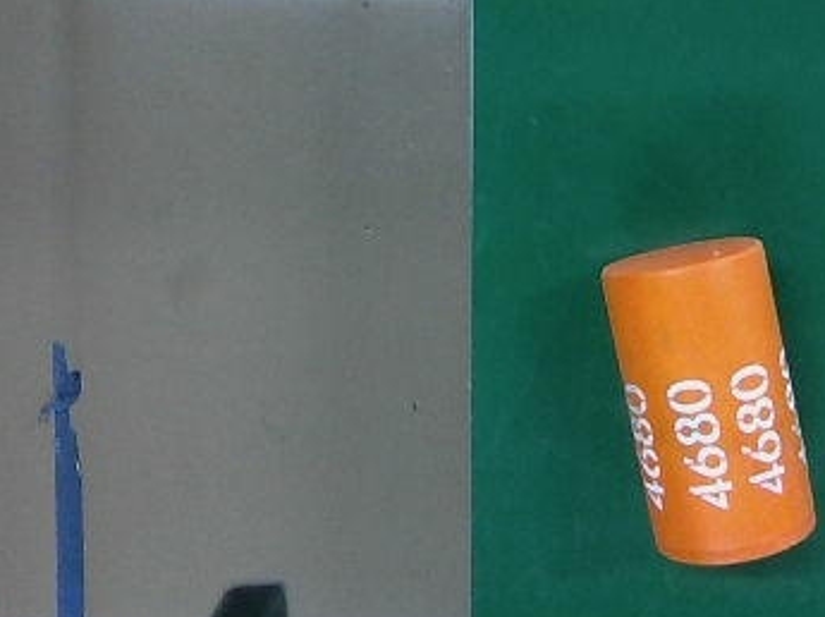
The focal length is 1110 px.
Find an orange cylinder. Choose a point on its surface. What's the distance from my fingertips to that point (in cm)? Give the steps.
Where the fingertips would meet: pixel (622, 613), depth ≈ 16.0 cm
Orange cylinder: pixel (689, 307), depth ≈ 29.2 cm
Ahead = object depth - fingertip depth = 29.2 - 16.0 = 13.2 cm
Right of the fingertips ≈ 2.7 cm
Down from the fingertips ≈ -3.1 cm
Straight-line distance = √(ahead² + right² + down²) = √(13.2² + 2.7² + (-3.1)²) = 13.8 cm
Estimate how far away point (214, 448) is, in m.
0.407
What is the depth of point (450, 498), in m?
0.403
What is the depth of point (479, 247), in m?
0.324
